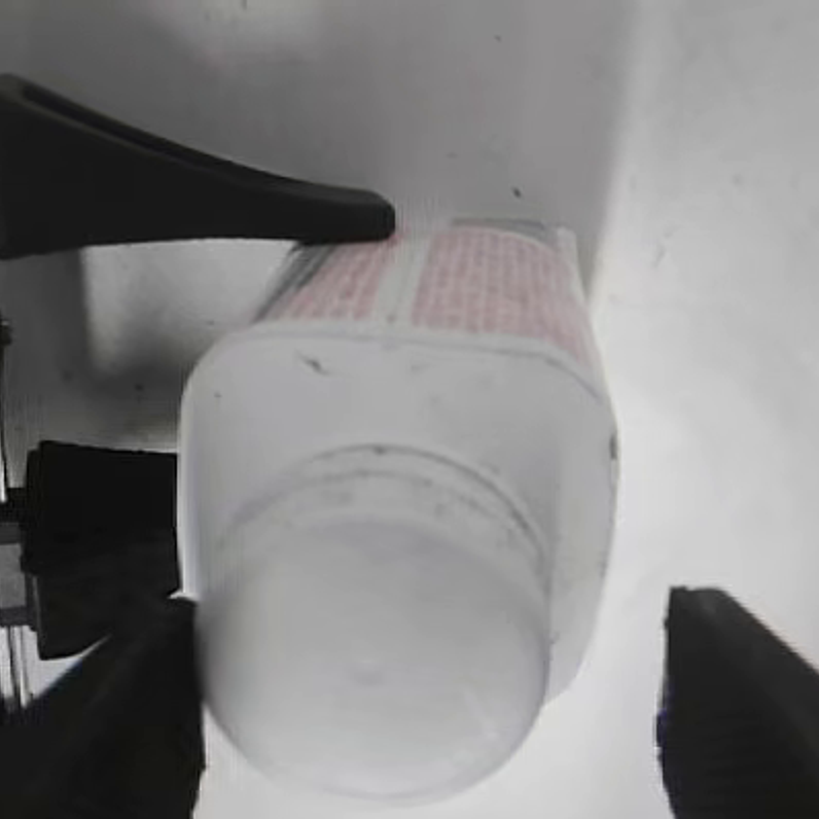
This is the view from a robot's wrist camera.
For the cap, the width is 36 millimeters.
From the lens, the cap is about 105 millimeters away.
